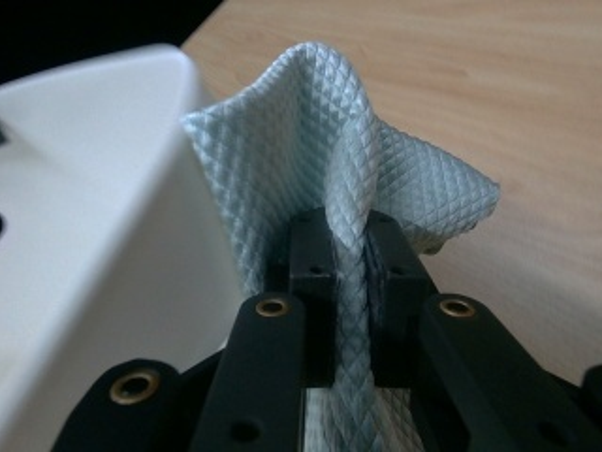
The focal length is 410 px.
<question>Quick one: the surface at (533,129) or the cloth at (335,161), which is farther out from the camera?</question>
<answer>surface at (533,129)</answer>
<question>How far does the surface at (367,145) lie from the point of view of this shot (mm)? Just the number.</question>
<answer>103</answer>
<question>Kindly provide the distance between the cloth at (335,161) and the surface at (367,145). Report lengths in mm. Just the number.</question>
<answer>10</answer>
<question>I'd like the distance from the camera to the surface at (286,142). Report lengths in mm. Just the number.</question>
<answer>104</answer>
